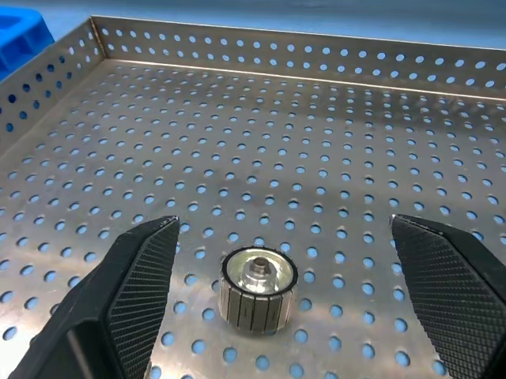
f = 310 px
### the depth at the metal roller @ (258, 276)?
Close to 14.6 cm.

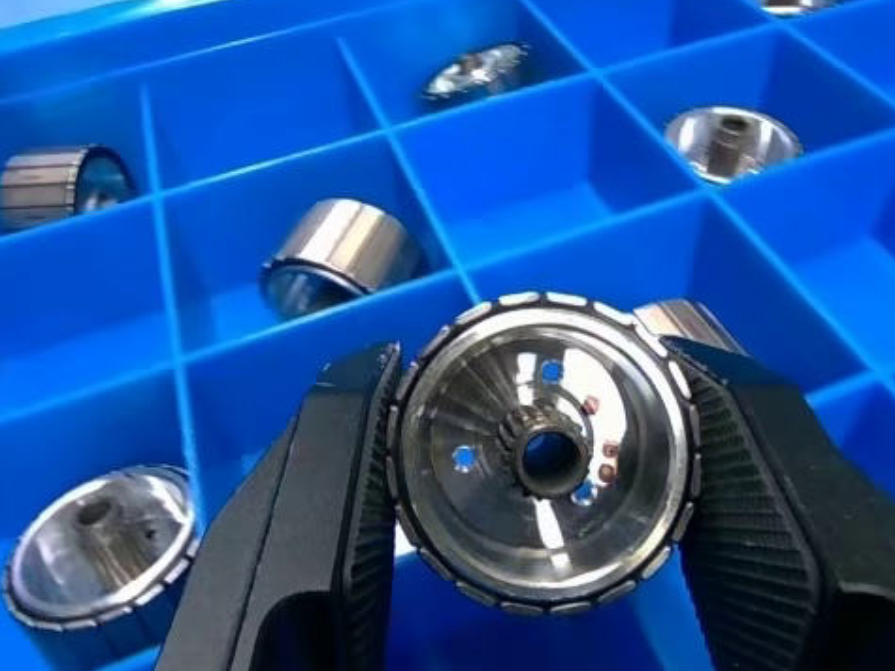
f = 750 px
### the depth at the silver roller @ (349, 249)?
Close to 15.7 cm.

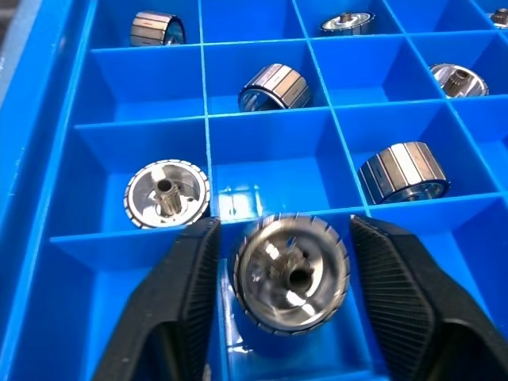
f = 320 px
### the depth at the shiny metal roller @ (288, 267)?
Close to 8.9 cm.

